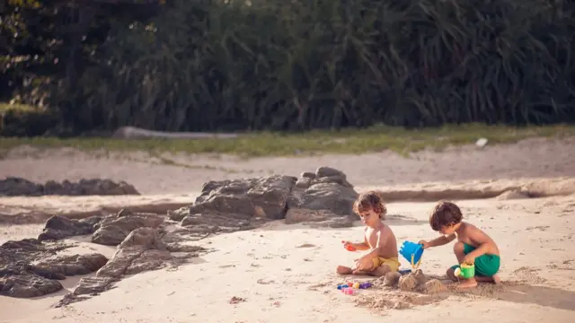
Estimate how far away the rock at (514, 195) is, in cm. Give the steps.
Endpoints: (495, 197), (528, 194)
Actual size ≈ 26.4 cm
Apparent size = √((528 − 495)² + (197 − 194)²) = 33 px
Focal length ≈ 1670 px
Depth = focal length × actual size / apparent size = 1670 × 26.4 / 33 = 1336.0 cm
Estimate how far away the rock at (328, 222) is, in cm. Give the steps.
Endpoints: (306, 223), (355, 220)
Actual size ≈ 32.5 cm
Apparent size = √((355 − 306)² + (223 − 220)²) = 49 px
Depth = focal length × actual size / apparent size = 1670 × 32.5 / 49 = 1107.7 cm
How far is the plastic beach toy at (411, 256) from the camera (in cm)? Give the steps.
Endpoints: (421, 243), (413, 268)
Actual size ≈ 12.8 cm
Apparent size = √((421 − 413)² + (268 − 243)²) = 26 px
Depth = focal length × actual size / apparent size = 1670 × 12.8 / 26 = 822.2 cm
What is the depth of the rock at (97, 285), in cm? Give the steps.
Endpoints: (72, 293), (117, 279)
Actual size ≈ 24.9 cm
Apparent size = √((117 − 72)² + (293 − 279)²) = 47 px
Depth = focal length × actual size / apparent size = 1670 × 24.9 / 47 = 884.7 cm
